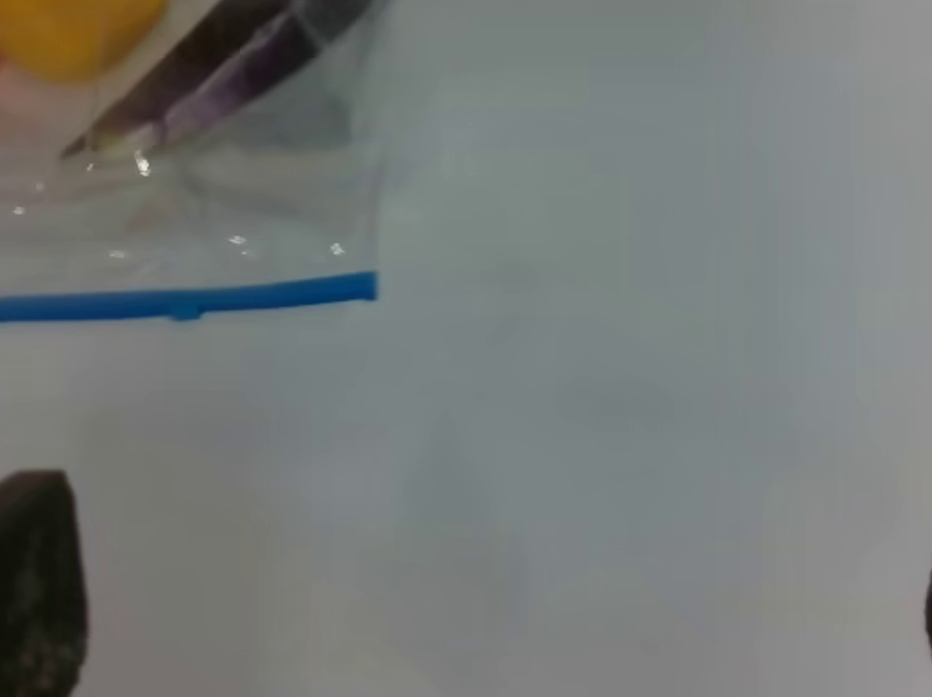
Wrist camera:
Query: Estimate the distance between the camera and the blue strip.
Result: 46.0 cm
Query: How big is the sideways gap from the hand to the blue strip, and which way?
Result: Left by 11.4 cm
